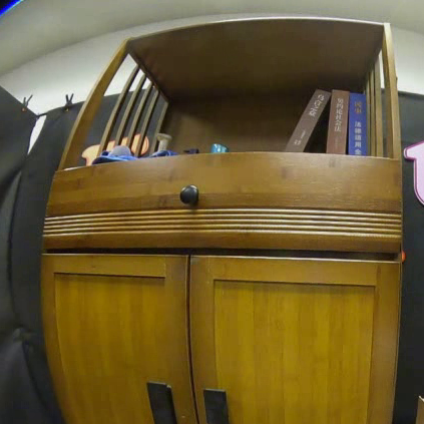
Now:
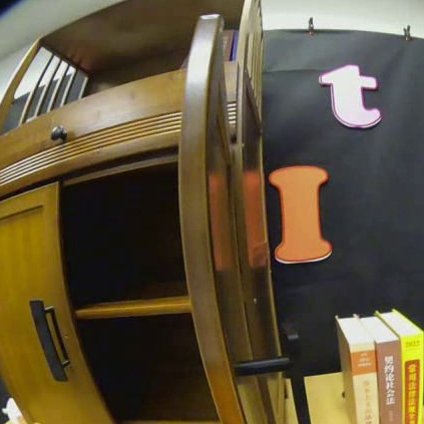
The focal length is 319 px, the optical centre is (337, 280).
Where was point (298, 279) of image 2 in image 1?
hidden
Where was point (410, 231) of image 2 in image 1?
out of view
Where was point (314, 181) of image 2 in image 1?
hidden
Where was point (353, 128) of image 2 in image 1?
out of view
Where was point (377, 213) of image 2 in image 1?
out of view
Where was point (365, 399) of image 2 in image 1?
out of view
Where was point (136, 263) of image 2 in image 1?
hidden
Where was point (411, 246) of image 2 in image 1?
out of view
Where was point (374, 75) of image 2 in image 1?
out of view
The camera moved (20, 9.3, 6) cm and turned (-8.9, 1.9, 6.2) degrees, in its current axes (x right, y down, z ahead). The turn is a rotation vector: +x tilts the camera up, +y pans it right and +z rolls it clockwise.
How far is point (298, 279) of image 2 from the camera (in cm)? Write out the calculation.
In image 1: hidden, so can't triangulate
Depth ≈ 99.2 cm
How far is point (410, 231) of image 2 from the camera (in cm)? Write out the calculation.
In image 1: out of view, so can't triangulate
Depth ≈ 102.1 cm
